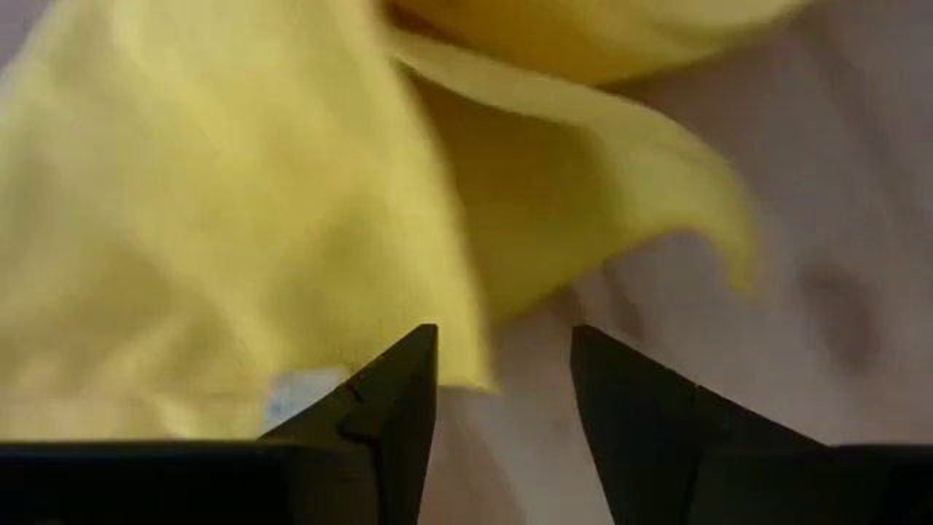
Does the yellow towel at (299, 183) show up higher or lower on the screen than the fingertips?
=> higher
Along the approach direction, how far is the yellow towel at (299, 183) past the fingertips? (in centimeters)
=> 4.6 centimeters
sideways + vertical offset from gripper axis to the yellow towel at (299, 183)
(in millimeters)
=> left: 62 millimeters, then up: 31 millimeters
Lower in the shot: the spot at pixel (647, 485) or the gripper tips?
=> the spot at pixel (647, 485)
